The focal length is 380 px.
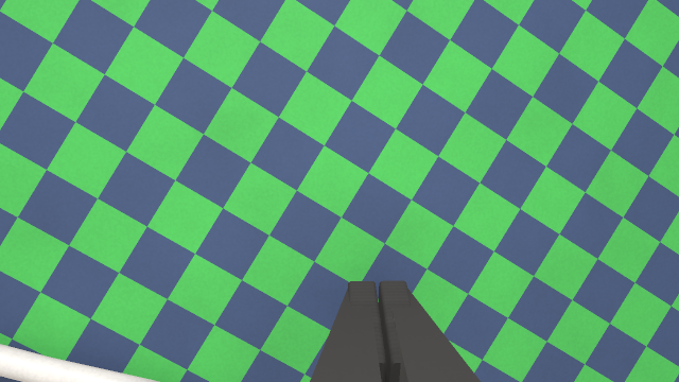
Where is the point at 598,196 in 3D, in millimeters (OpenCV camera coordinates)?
(79, 2, 115)

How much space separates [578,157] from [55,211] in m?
0.149

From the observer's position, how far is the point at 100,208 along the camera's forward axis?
0.336 feet

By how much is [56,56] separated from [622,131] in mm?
161

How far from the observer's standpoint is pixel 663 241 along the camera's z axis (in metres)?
0.117

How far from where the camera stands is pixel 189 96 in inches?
4.05

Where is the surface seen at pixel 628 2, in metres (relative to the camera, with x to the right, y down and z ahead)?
(0.086, -0.056, 0.112)

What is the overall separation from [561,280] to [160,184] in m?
0.121

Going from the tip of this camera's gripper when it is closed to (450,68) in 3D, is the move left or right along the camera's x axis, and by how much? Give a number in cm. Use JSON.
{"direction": "right", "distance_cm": 2.2}

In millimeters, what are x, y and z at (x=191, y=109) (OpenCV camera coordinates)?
(-40, -22, 103)

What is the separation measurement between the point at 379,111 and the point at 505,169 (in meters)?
0.041

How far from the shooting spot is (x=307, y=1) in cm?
10.4

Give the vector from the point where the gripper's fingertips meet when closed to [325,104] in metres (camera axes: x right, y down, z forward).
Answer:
(-0.014, -0.056, 0.000)

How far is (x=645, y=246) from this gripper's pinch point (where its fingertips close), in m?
0.086

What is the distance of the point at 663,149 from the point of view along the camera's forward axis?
116 mm

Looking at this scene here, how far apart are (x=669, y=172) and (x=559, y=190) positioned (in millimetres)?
36

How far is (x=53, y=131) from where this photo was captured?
0.100m

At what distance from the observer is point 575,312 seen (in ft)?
0.381

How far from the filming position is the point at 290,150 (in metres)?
0.106

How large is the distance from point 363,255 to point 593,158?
0.247 ft

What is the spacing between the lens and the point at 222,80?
10.3 cm
